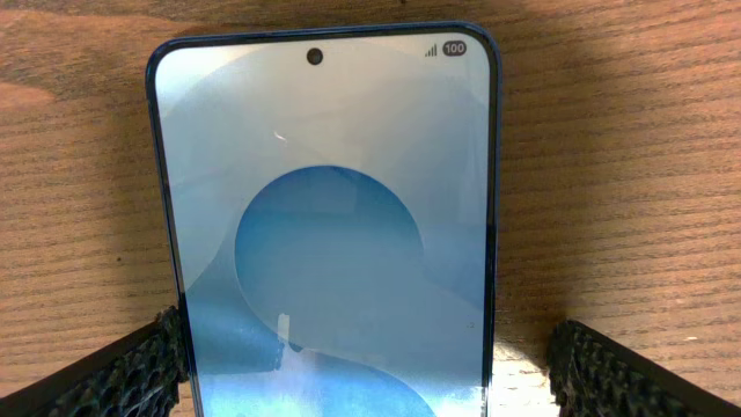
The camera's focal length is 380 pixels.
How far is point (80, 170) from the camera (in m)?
0.093
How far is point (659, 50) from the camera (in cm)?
8.2
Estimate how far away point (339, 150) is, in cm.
8.1
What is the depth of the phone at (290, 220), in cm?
8.8
